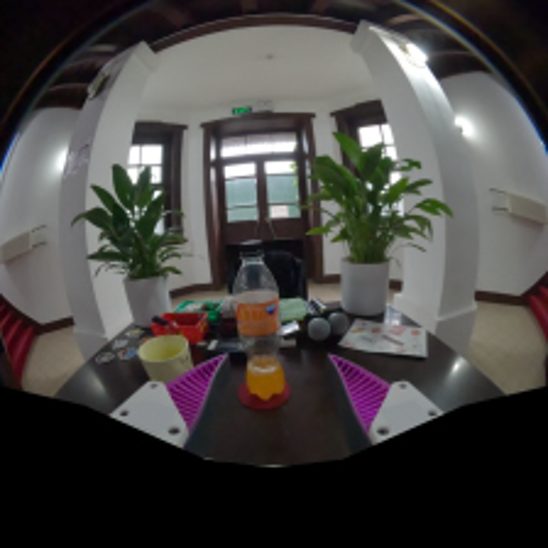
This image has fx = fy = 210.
Operator: How far back from the lens is the double door @ <258, 184>?
Robot: ~4.17 m
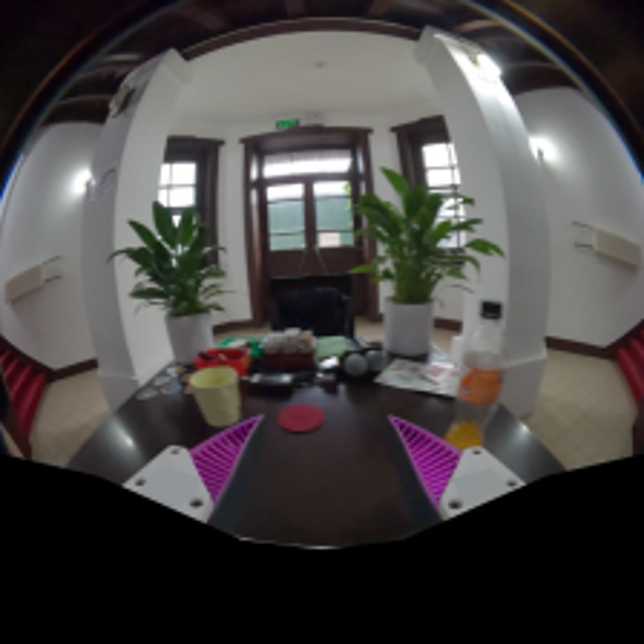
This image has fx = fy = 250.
Operator: How far back from the lens is the spot at <288, 153>?
Robot: ~4.12 m
